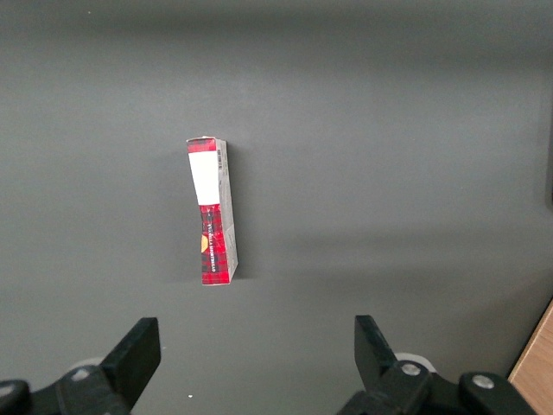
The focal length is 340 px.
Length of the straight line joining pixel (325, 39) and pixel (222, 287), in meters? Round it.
Close to 0.43 m.
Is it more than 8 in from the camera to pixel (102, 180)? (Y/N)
Y
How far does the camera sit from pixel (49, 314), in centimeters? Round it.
57 cm or so.
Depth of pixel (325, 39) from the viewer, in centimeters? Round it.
About 49 cm.
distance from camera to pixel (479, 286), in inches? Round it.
It's 22 in away.
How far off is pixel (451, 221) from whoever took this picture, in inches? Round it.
The depth is 21 in.
